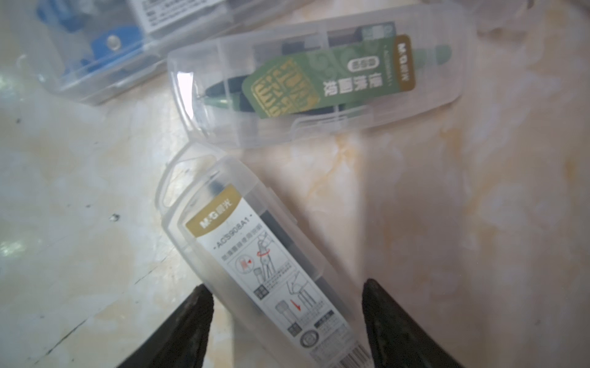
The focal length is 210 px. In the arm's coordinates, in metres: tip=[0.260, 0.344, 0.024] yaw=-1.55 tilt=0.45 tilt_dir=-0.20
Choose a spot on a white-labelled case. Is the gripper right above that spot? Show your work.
White-labelled case: pixel (255, 254)
Spot straight below the gripper: (289, 295)
Error right in the image ~ -0.015 m
Error up in the image ~ 0.022 m
Image right, in the arm's axes = (cos(yaw), sin(yaw)) = (cos(-1.55), sin(-1.55)) = (0.021, -1.000)
Image up, in the arm's axes = (-sin(yaw), cos(yaw)) = (1.000, 0.021)
Move = error right * image right + error up * image up = -0.015 * (0.021, -1.000) + 0.022 * (1.000, 0.021) = (0.022, 0.015) m
Goal = tip + move = (0.260, 0.344) + (0.022, 0.015) = (0.282, 0.359) m
Length of the move = sqrt(0.022**2 + 0.015**2) = 0.027 m
Lined up (within 0.02 m)? 0.027 >= 0.02, so no
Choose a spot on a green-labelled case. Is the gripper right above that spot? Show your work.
Green-labelled case: pixel (319, 80)
Spot straight below the gripper: (289, 295)
Error right in the image ~ 0.012 m
Error up in the image ~ 0.090 m
Image right, in the arm's axes = (cos(yaw), sin(yaw)) = (cos(-1.55), sin(-1.55)) = (0.021, -1.000)
Image up, in the arm's axes = (-sin(yaw), cos(yaw)) = (1.000, 0.021)
Move = error right * image right + error up * image up = 0.012 * (0.021, -1.000) + 0.090 * (1.000, 0.021) = (0.090, -0.010) m
Goal = tip + move = (0.260, 0.344) + (0.090, -0.010) = (0.350, 0.334) m
Length of the move = sqrt(0.090**2 + (-0.010)**2) = 0.091 m
Lined up (within 0.02 m)? 0.091 >= 0.02, so no
